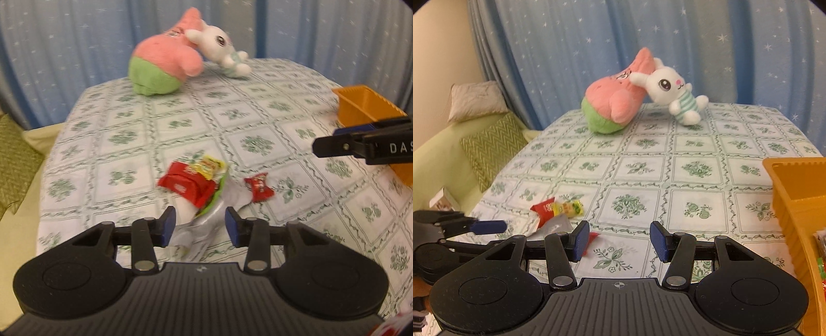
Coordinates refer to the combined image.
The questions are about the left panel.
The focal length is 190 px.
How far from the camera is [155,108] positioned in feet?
1.190

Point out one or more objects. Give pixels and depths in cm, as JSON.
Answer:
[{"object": "silver-and-green wrapper", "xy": [206, 219], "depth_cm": 17.3}, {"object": "red packet", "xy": [187, 184], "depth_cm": 20.6}, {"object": "small red candy", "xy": [259, 186], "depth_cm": 21.0}]

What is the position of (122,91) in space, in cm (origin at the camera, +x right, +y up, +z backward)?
(-20.2, 18.5, -44.5)

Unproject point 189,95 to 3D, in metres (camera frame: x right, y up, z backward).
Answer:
(-0.025, 0.143, -0.393)

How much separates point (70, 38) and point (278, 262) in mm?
946

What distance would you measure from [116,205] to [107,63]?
700 mm

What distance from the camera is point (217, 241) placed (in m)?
0.178

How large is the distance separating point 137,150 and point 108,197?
8.4 cm

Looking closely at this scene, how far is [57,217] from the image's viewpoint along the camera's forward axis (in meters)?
0.191

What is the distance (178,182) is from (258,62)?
0.573 m

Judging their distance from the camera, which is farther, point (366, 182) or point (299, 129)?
point (299, 129)

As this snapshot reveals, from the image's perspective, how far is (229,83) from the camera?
1.430 ft

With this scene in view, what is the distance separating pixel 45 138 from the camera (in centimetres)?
72.4

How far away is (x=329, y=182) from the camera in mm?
217

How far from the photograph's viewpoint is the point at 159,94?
1.334ft

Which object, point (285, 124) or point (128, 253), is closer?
point (128, 253)

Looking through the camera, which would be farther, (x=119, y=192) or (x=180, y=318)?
(x=119, y=192)

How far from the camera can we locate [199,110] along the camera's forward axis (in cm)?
34.7
